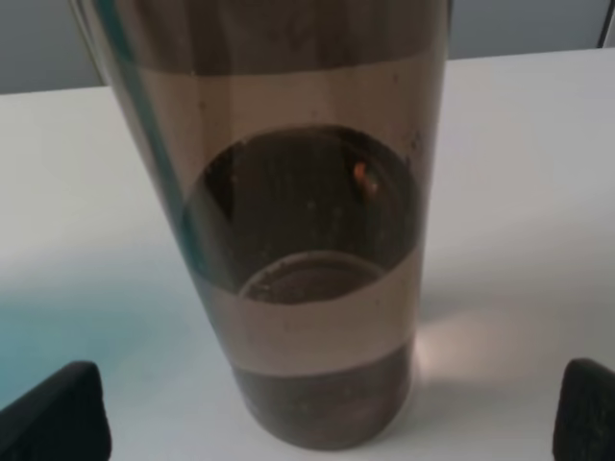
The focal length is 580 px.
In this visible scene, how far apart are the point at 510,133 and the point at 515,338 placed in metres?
0.12

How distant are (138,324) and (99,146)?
0.398 feet

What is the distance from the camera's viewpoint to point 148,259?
271 millimetres

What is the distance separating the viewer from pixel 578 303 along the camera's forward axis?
24.0cm

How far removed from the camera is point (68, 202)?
0.979 ft

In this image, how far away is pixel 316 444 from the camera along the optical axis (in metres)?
0.21

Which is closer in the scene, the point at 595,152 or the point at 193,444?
the point at 193,444

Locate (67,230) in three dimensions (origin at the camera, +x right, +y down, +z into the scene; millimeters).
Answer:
(-118, -1, 287)

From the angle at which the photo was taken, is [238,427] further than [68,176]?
No

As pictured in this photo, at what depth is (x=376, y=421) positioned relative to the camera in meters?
0.21

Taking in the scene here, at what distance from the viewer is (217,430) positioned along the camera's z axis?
215 millimetres

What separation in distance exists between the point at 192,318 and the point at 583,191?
0.622 feet

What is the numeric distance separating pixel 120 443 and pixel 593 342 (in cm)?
18.2

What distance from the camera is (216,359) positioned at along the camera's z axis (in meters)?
0.23

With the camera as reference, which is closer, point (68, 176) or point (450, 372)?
point (450, 372)

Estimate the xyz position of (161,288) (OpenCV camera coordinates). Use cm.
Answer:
(-6.5, 2.5, 25.9)

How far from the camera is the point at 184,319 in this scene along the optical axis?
24.8 centimetres

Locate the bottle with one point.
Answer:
(307, 241)
